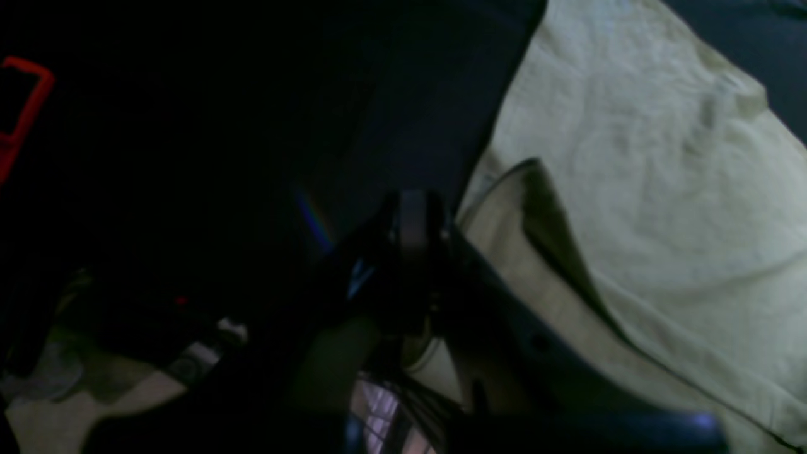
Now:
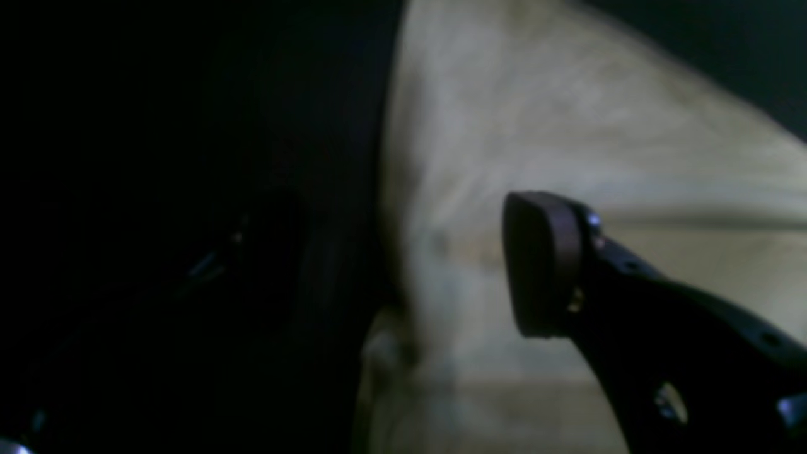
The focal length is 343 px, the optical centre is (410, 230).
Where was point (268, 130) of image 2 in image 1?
[441, 53]
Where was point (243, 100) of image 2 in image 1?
[431, 30]
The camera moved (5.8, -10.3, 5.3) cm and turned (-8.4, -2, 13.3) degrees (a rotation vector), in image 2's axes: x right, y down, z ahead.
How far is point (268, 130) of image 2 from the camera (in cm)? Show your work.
Same point in image 1: (441, 53)
Lens distortion: small
Without the rotation = (441, 53) rotated by (8.4, 2, -13.3) degrees = (405, -21)
Disparity in y = -21 - 130 = -151 px
Pixels from centre = -21 - 230 = -251 px
Depth = (focal length * move down - pixels from centre * move ahead) / disparity = (343 * (-10.3) - (-251) * 5.3) / (-151) = (-3532.9 - (-1330.3)) / (-151) = -2202.6 / (-151) = 14.6 cm
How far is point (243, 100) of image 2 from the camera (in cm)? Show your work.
Same point in image 1: (431, 30)
Lens distortion: small
Without the rotation = (431, 30) rotated by (8.4, 2, -13.3) degrees = (388, -45)
Disparity in x = 388 - 243 = 145 px
Pixels from centre = 388 - 410 = -22 px
Depth = (focal length * move right - pixels from centre * move ahead) / disparity = (343 * 5.8 - (-22) * 5.3) / 145 = (1989.4 - (-116.6)) / 145 = 2106 / 145 = 14.5 cm
